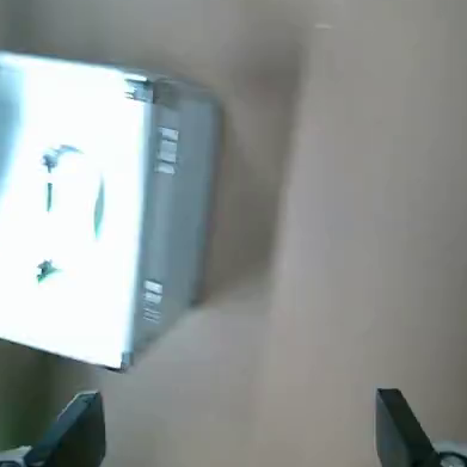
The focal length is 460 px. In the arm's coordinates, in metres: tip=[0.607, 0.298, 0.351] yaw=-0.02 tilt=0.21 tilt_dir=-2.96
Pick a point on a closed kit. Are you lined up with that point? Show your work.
Closed kit: pixel (81, 206)
Where the gripper would land: (328, 233)
Error right in the image ≈ -0.183 m
Error up in the image ≈ 0.043 m
Image right, in the arm's axes = (cos(yaw), sin(yaw)) = (cos(-0.02), sin(-0.02)) = (1.000, -0.020)
Image up, in the arm's axes = (-sin(yaw), cos(yaw)) = (0.020, 1.000)
Move = error right * image right + error up * image up = -0.183 * (1.000, -0.020) + 0.043 * (0.020, 1.000) = (-0.182, 0.047) m
Goal = tip + move = (0.607, 0.298) + (-0.182, 0.047) = (0.425, 0.345) m
Length of the move = sqrt((-0.182)^2 + 0.047^2) = 0.188 m
Lined up (within 0.02 m)? 0.188 >= 0.02, so no
